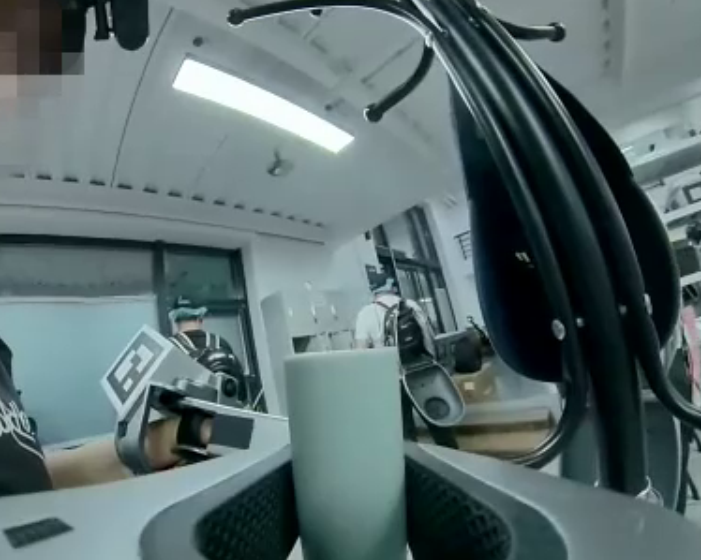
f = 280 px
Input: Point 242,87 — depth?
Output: ~1.33 meters
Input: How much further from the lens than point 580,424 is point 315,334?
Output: ~2.78 meters
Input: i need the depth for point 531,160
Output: ~0.15 meters
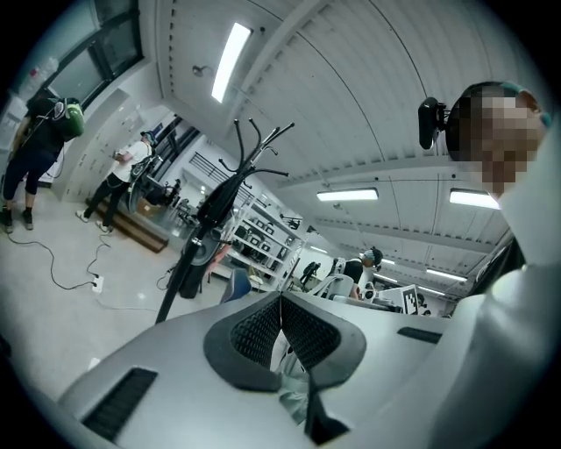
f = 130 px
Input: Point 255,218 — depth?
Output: ~3.16 meters
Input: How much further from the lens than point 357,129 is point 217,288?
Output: ~0.89 meters
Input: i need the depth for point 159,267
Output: ~1.61 meters
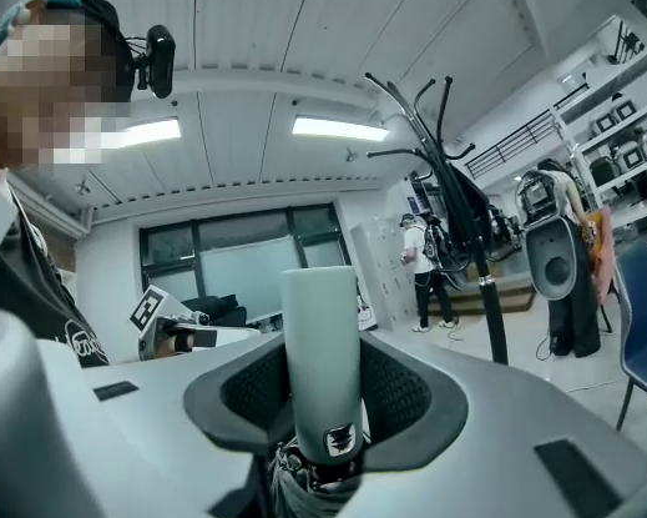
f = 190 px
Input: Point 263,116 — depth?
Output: ~1.65 meters
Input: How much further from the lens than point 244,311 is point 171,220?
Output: ~0.35 meters
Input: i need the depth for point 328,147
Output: ~2.53 meters
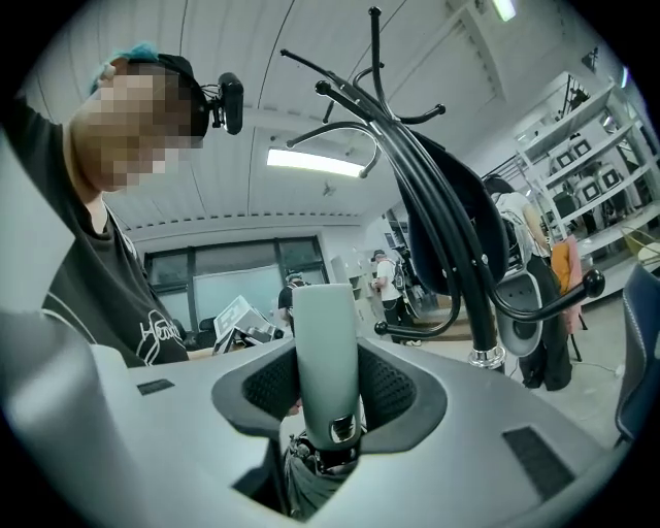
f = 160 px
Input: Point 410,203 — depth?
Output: ~0.23 meters
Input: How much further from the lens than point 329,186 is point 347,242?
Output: ~1.61 meters
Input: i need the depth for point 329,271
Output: ~3.41 meters
